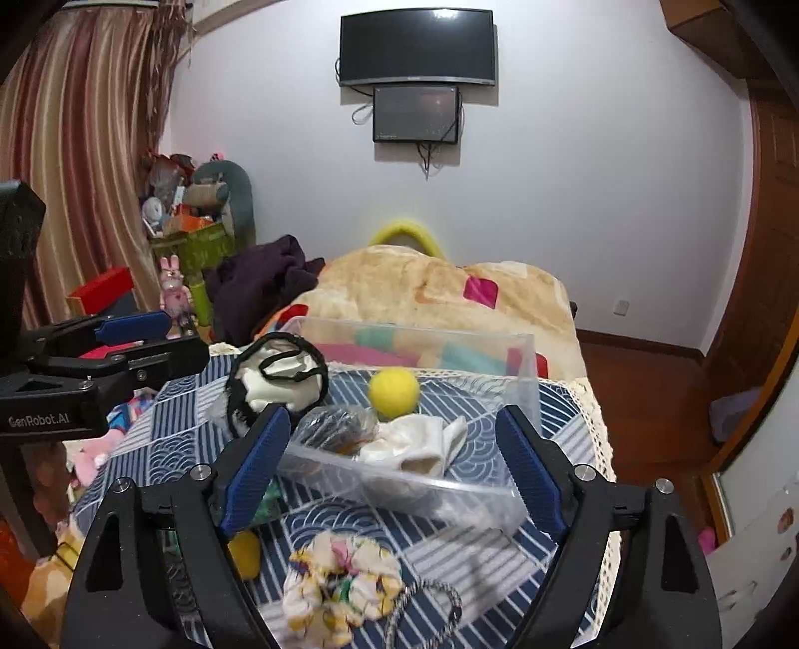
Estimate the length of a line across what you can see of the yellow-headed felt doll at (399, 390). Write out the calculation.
Actual size: about 4.9 cm
Endpoints: (368, 400), (419, 385)
Apparent size = sqrt((419 - 368)^2 + (400 - 385)^2) = 53 px
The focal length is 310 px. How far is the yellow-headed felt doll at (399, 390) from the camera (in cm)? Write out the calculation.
Depth = focal length * actual size / apparent size = 310 * 4.9 / 53 = 28.7 cm
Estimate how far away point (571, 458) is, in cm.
21.4
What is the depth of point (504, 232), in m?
1.38
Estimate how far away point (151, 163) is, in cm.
130.1
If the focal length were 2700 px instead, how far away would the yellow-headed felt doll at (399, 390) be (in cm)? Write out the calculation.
Depth = focal length * actual size / apparent size = 2700 * 4.9 / 53 = 249.6 cm
